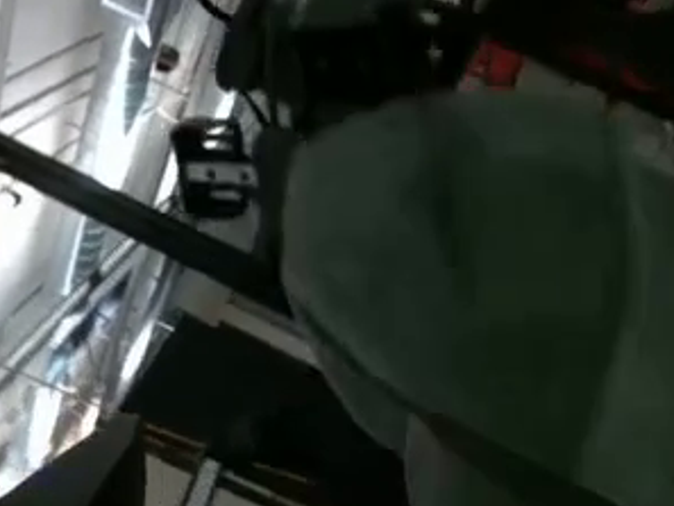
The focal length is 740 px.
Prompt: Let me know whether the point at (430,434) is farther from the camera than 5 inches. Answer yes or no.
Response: no

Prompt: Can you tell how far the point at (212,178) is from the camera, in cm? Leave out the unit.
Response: 40.5

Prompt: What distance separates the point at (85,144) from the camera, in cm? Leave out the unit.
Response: 447.7

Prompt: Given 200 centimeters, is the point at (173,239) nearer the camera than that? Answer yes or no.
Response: yes

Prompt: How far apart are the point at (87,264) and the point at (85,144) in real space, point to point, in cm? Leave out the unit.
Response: 88.4

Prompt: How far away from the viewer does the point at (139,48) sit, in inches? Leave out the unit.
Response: 169.7

